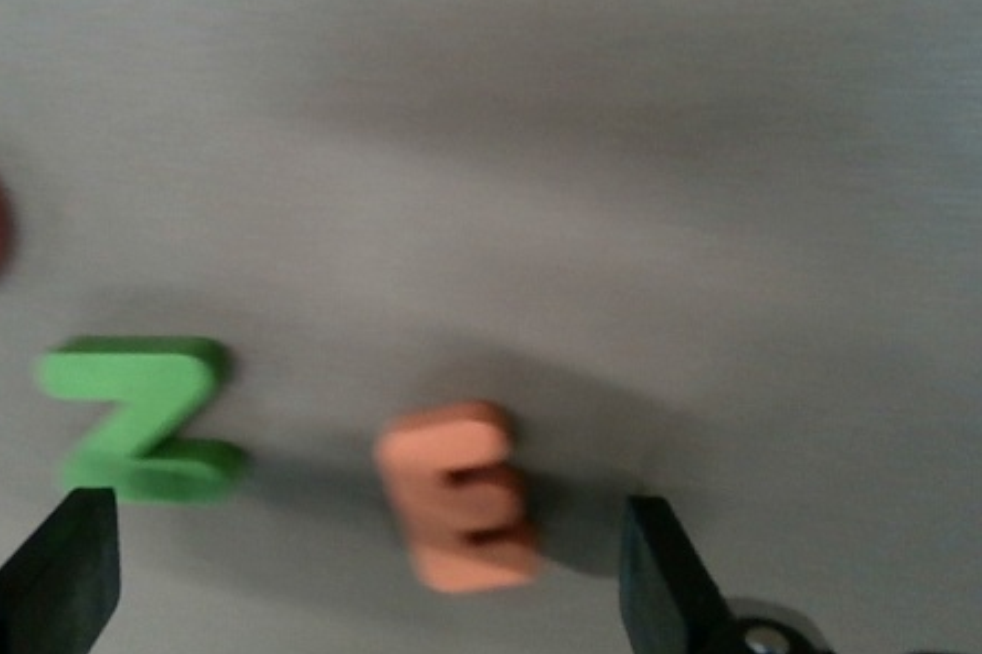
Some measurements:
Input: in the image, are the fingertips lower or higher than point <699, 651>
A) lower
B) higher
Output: B)
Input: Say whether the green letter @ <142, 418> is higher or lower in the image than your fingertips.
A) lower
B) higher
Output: B)
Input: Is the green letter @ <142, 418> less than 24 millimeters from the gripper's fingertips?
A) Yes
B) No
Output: B)
